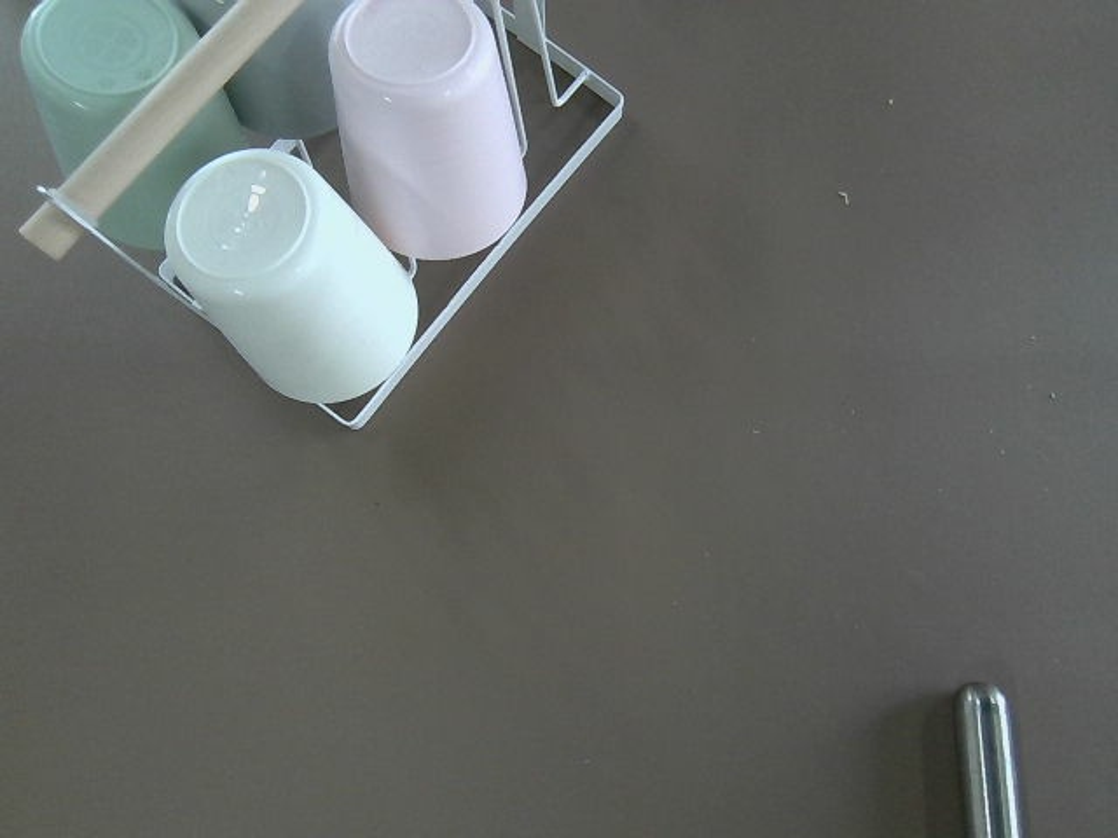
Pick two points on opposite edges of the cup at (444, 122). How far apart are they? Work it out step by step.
True size ≈ 6.4 cm
Opposite edges: (341, 141), (511, 110)
Size in pixels = √((511 − 341)² + (141 − 110)²) = 173 px
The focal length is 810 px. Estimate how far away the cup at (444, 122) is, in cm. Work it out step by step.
Depth = focal length × true size / size in pixels = 810 × 6.4 / 173 = 30.0 cm
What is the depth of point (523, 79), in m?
0.448
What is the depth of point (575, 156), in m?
0.432
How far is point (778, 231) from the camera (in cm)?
43.5
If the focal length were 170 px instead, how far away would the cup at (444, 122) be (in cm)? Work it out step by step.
Depth = focal length × true size / size in pixels = 170 × 6.4 / 173 = 6.3 cm
